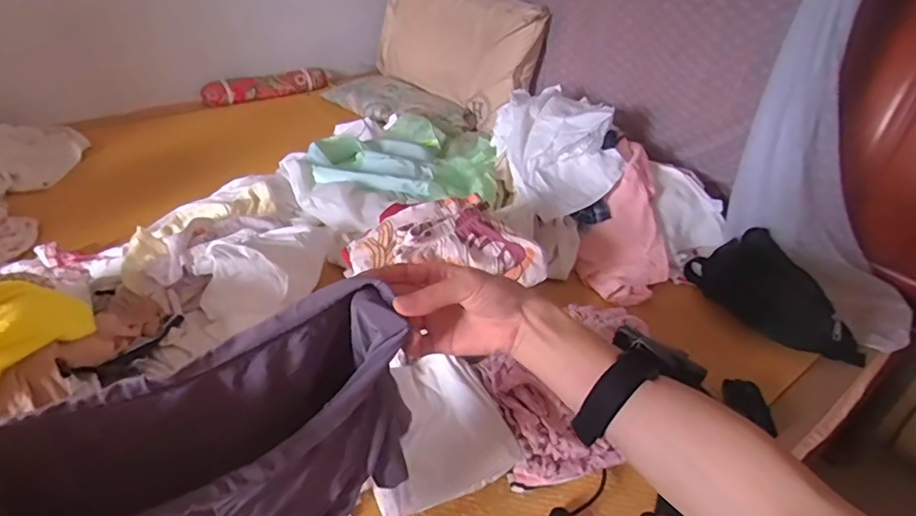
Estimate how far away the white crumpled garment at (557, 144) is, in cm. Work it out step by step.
Edge pixels: (557, 85), (557, 218)
Physical size ≈ 29.6 cm
Size in pixels = 218 - 85 = 133 px
Focal length ≈ 560 px
Distance = focal length · physical size / size in pixels = 560 · 29.6 / 133 = 124.6 cm
